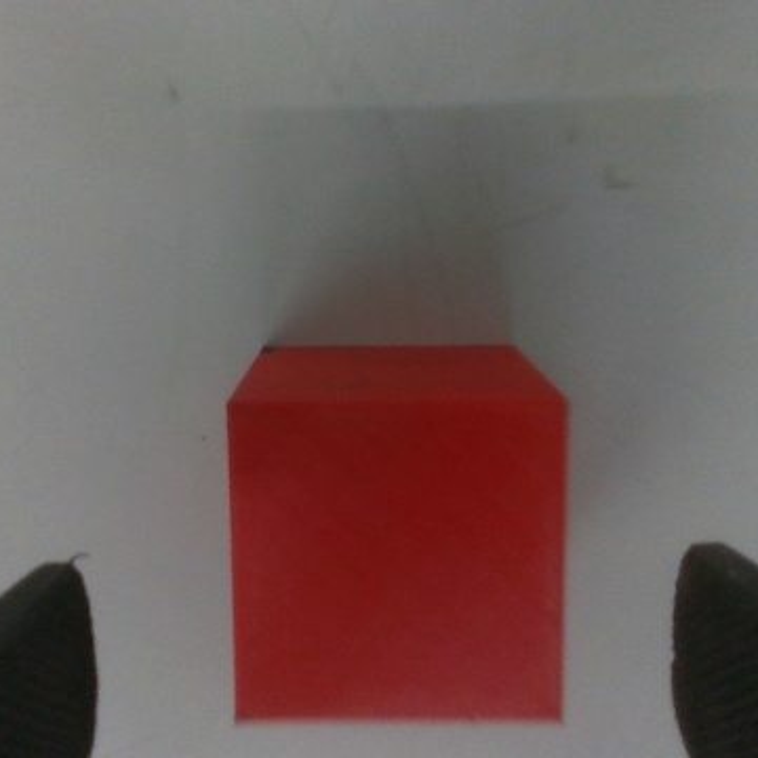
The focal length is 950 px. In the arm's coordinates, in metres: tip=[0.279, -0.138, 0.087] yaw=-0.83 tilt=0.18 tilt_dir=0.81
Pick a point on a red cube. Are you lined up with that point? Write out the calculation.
Red cube: pixel (396, 533)
Where the gripper would land: (392, 587)
Error right in the image ≈ 0.000 m
Error up in the image ≈ 0.008 m
Image right, in the arm's axes = (cos(yaw), sin(yaw)) = (cos(-0.83), sin(-0.83)) = (0.675, -0.738)
Image up, in the arm's axes = (-sin(yaw), cos(yaw)) = (0.738, 0.675)
Move = error right × image right + error up × image up = 0.000 × (0.675, -0.738) + 0.008 × (0.738, 0.675) = (0.006, 0.005) m
Goal = tip + move = (0.279, -0.138) + (0.006, 0.005) = (0.285, -0.133) m
Length of the move = √(0.006² + 0.005²) = 0.008 m
Lined up (within 0.02 m)? 0.008 < 0.02, so yes
